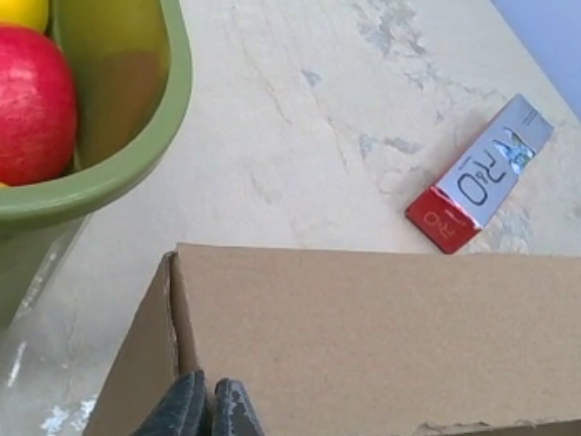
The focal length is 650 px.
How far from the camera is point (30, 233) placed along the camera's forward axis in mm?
193

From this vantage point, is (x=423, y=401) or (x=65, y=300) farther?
(x=65, y=300)

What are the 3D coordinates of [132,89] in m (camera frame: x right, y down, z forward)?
(-0.062, -0.050, 0.256)

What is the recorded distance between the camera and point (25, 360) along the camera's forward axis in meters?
0.308

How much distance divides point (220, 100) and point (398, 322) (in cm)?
32.1

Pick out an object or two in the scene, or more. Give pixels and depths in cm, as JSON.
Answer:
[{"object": "box", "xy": [435, 330], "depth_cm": 18.8}]

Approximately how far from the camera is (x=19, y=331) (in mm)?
315

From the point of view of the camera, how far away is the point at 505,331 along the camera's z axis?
20.0cm

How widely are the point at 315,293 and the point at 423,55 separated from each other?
0.510 metres

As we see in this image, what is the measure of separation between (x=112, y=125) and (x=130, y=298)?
0.120 m

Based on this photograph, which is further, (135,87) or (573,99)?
(573,99)

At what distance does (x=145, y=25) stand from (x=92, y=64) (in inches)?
2.70

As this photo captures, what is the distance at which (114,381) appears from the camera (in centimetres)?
20.3

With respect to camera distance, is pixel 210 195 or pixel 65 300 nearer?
pixel 65 300

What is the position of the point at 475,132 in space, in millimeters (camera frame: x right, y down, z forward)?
(168, -77, 618)

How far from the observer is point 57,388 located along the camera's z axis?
12.17 inches

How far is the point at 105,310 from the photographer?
0.344m

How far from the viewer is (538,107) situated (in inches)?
27.71
